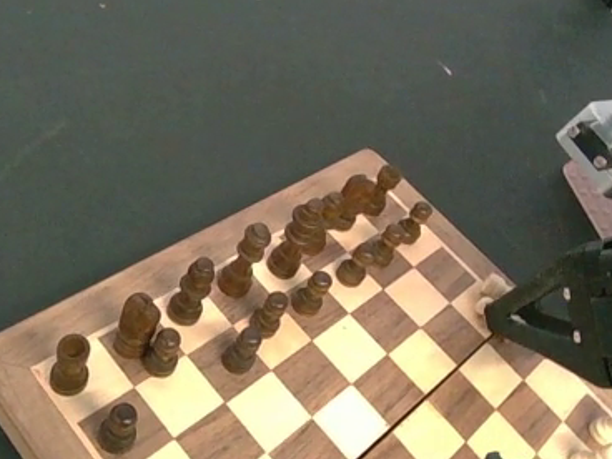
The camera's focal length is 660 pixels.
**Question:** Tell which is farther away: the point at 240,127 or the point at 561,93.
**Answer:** the point at 561,93

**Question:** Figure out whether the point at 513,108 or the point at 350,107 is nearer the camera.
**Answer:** the point at 350,107

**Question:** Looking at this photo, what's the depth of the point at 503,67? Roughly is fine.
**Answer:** 638 mm

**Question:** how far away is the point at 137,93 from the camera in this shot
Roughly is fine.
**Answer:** 439 mm

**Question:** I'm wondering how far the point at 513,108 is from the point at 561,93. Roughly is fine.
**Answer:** 78 mm

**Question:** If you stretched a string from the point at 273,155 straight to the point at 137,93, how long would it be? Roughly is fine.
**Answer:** 101 mm

